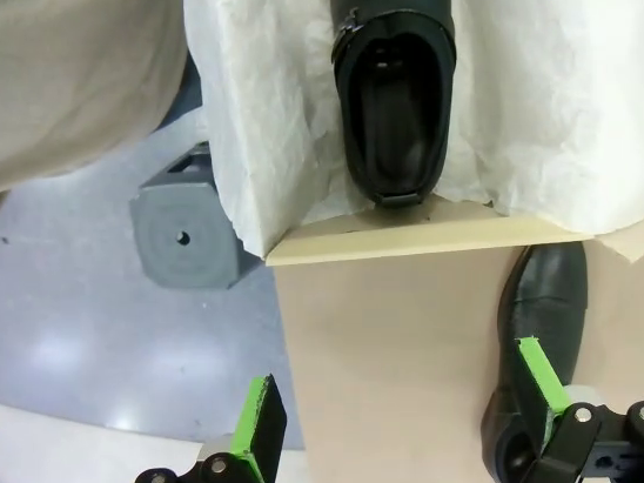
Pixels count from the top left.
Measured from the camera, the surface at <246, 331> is 1.53 metres away.
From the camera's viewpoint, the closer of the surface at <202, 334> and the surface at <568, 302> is the surface at <568, 302>.
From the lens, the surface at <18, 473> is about 2.33 metres away.
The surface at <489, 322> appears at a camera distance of 0.39 metres.
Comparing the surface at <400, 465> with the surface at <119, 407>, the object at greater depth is the surface at <119, 407>.
